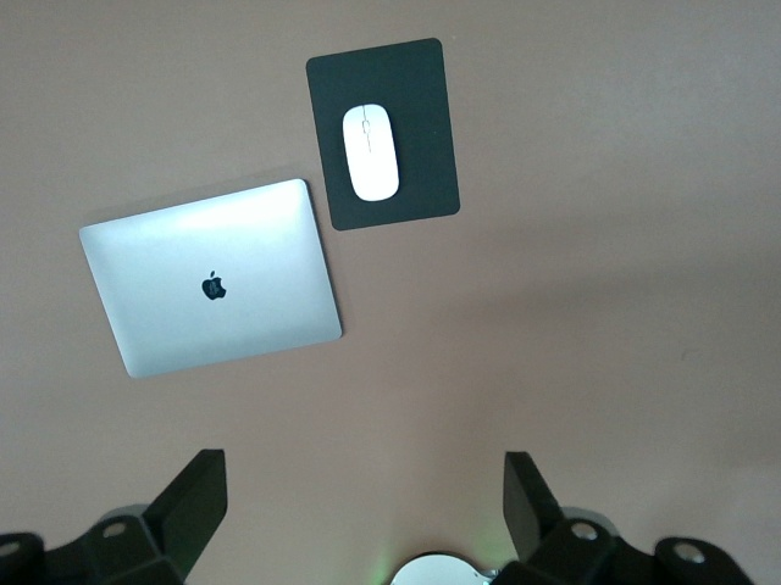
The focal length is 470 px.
Were the silver laptop @ (217, 279) and the white mouse @ (367, 131) placed side by side, the wider one would be the silver laptop.
Moving the silver laptop @ (217, 279) over to the white mouse @ (367, 131) requires a horizontal shift in the frame to the right.
the on-screen vertical direction for getting the white mouse @ (367, 131) to the silver laptop @ (217, 279) is down
